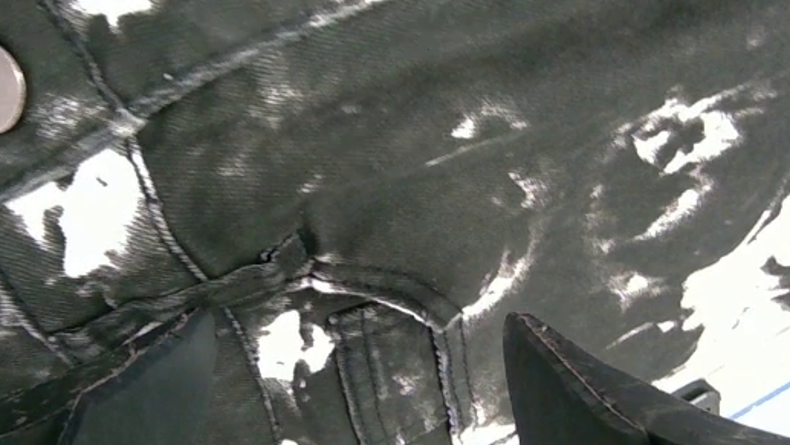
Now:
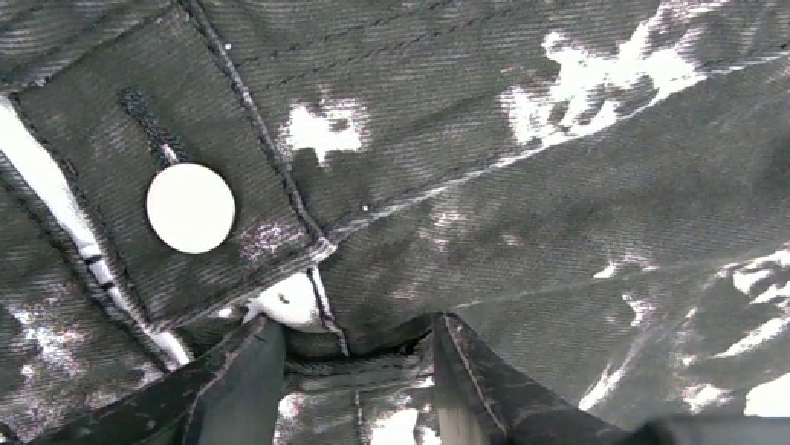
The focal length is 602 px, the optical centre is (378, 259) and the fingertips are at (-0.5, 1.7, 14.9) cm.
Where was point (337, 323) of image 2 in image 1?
[175, 236]
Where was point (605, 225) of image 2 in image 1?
[457, 83]
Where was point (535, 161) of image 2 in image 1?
[367, 25]
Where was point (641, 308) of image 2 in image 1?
[531, 186]
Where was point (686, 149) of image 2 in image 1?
[554, 13]
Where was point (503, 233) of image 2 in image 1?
[343, 105]
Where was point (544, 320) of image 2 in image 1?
[421, 206]
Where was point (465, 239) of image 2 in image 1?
[301, 115]
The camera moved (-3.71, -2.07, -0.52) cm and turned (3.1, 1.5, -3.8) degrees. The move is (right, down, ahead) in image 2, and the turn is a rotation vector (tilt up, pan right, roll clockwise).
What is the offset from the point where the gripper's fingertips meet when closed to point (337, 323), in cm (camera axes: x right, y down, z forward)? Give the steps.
Match in image 1: (175, 236)
Lens distortion: small
Without the rotation = (175, 236) rotated by (-3.1, -1.5, 3.8) degrees = (158, 254)
Parallax in x = 158 - 337 = -179 px
Pixels from centre = 158 - 378 = -220 px
Depth = (focal length · move right - pixels from centre · move ahead) / parallax = (602 · (-3.71) - (-220) · (-0.52)) / (-179) = (-2233.42 - 114.4) / (-179) = -2347.82 / (-179) = 13.1 cm
Right of the camera = (x - centre x) · depth / focal length = (337 - 378) · 13.1 / 602 = -0.9 cm
Down from the camera = (y - centre y) · depth / focal length = (323 - 259) · 13.1 / 602 = 1.4 cm
From the fingertips = (right, down, depth) - fingertips = (-0.9, 1.4, 13.1) - (-0.5, 1.7, 14.9) = (-0.4, -0.3, -1.8) cm
Between the fingers? maybe
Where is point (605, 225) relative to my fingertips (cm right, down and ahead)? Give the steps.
Match in image 1: (457, 83)
Lens distortion: small
Without the rotation = (457, 83) rotated by (-3.1, -1.5, 3.8) degrees = (450, 123)
Parallax in x = 450 - 605 = -155 px
Pixels from centre = 450 - 378 = 72 px
Depth = (focal length · move right - pixels from centre · move ahead) / parallax = (602 · (-3.71) - 72 · (-0.52)) / (-155) = (-2233.42 - (-37.44)) / (-155) = -2195.98 / (-155) = 14.2 cm
Right of the camera = (x - centre x) · depth / focal length = (605 - 378) · 14.2 / 602 = 5.4 cm
Down from the camera = (y - centre y) · depth / focal length = (225 - 259) · 14.2 / 602 = -0.8 cm
From the fingertips = (right, down, depth) - fingertips = (5.4, -0.8, 14.2) - (-0.5, 1.7, 14.9) = (5.9, -2.5, -0.7) cm
Between the fingers? no
